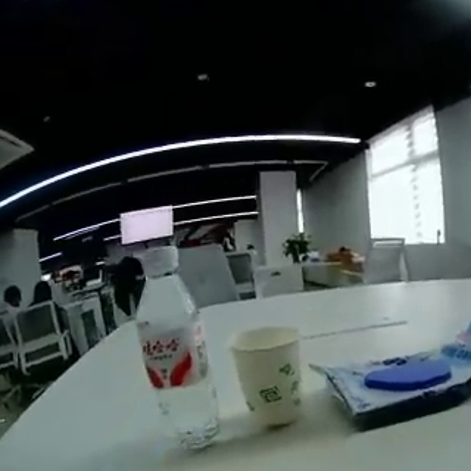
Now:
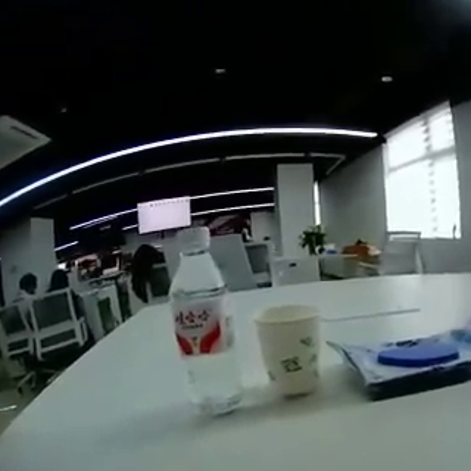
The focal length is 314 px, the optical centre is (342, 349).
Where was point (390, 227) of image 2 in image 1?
[374, 233]
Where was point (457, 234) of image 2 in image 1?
[441, 239]
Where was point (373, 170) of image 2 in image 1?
[356, 176]
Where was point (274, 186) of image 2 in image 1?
[257, 194]
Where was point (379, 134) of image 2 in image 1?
[361, 140]
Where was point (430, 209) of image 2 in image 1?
[414, 215]
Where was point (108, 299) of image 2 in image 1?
[92, 311]
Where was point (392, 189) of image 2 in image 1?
[375, 195]
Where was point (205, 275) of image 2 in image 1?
[173, 300]
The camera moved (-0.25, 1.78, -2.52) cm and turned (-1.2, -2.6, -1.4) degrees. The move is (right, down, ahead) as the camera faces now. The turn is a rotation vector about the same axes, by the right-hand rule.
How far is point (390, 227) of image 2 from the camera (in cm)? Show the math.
Match in image 1: (374, 233)
Lens distortion: too large to triangulate
Depth by eye ≈ 447.1 cm
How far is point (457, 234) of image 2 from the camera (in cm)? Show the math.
Match in image 1: (441, 239)
Lens distortion: too large to triangulate
Depth by eye ≈ 320.0 cm
